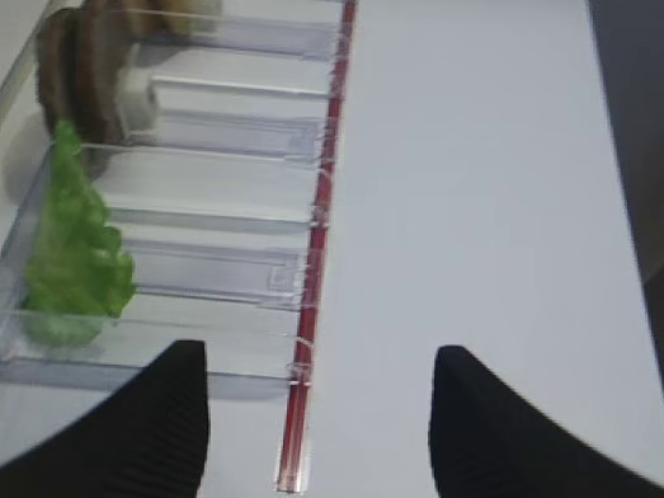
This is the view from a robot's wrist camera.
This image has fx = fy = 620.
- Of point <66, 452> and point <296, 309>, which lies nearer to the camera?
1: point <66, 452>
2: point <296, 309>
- 1
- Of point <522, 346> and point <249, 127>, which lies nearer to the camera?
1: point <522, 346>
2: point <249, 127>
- 1
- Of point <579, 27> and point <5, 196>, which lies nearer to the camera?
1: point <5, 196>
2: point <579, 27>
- 1
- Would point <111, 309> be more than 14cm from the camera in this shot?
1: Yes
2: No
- 1
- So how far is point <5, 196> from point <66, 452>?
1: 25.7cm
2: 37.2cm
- 2
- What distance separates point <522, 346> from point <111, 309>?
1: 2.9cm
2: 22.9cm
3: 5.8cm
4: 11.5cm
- 2
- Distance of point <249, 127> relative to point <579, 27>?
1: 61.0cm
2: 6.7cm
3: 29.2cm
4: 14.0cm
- 3
